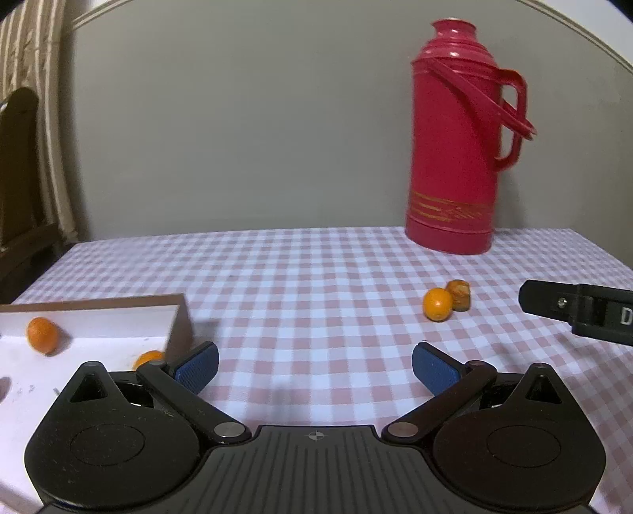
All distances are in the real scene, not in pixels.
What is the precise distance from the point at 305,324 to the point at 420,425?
0.707 ft

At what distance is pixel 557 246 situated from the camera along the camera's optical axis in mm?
425

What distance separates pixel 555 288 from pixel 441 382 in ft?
0.312

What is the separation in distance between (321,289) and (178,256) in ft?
0.779

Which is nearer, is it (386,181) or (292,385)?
(292,385)

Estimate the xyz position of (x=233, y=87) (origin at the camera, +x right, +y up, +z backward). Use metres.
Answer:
(-0.144, 0.320, -0.427)

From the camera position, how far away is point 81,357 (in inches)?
8.29

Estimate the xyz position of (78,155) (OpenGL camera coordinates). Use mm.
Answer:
(-530, 259, -459)

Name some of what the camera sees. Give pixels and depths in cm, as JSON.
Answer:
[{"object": "white tray", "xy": [99, 329], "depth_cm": 23.0}]

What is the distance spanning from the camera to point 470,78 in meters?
0.287

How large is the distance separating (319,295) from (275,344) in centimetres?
8.7

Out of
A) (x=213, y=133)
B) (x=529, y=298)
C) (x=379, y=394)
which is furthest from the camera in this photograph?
(x=213, y=133)

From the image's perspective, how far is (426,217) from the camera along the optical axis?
41.3cm

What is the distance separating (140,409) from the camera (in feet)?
0.201

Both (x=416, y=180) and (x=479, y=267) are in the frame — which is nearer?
(x=479, y=267)

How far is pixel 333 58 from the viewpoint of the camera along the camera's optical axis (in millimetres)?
404

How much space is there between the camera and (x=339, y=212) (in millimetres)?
529

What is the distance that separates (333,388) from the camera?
204 mm
